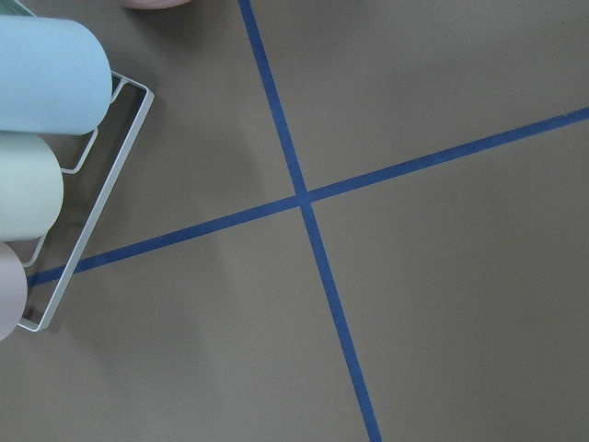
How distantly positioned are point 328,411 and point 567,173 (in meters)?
0.285

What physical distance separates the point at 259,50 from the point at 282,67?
25 millimetres

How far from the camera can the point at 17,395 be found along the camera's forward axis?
0.371 meters

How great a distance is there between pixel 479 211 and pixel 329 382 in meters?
0.193

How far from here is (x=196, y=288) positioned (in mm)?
369

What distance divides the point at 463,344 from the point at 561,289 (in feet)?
0.311

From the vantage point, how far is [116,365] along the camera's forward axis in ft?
1.210

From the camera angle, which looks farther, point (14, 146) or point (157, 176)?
point (157, 176)

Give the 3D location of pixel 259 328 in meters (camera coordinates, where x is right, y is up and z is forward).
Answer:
(-0.031, -0.089, 0.366)

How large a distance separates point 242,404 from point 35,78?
0.937 ft

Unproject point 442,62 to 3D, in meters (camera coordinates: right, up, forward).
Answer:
(0.127, 0.139, 0.368)

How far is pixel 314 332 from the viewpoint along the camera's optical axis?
0.364 meters

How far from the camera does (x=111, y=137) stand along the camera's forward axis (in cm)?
37.3

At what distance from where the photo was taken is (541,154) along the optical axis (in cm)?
36.3

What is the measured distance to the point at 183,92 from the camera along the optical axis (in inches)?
14.74

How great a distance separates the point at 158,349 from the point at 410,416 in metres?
0.221

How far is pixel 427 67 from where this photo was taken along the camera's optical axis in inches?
14.49

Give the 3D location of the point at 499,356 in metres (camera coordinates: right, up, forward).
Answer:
(0.171, -0.112, 0.358)

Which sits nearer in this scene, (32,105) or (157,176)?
(32,105)

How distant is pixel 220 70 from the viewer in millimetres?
374
